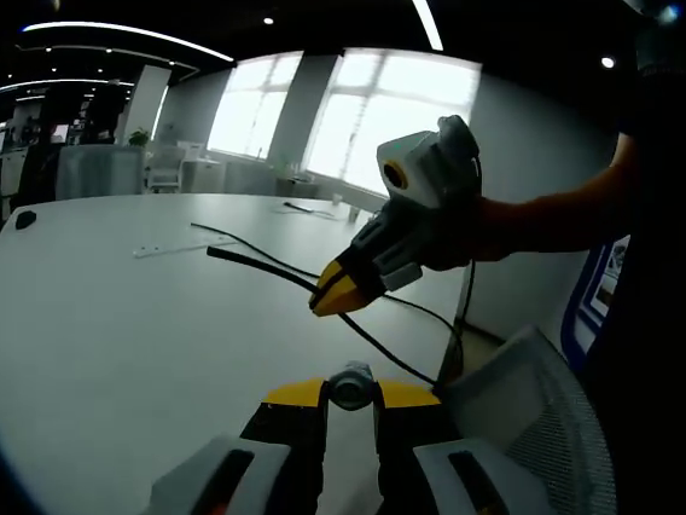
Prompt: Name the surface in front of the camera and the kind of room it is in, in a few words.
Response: White table in an office

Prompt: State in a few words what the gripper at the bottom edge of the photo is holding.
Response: A small, round grey fitting

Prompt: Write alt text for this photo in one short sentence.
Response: A person uses a handheld gripper to hold a black cable over a white table while another gripper holds a small grey part in the foreground.

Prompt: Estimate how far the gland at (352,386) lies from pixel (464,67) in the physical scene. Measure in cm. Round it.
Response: The distance is about 325cm.

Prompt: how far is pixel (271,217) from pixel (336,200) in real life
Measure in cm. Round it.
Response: The distance is about 114cm.

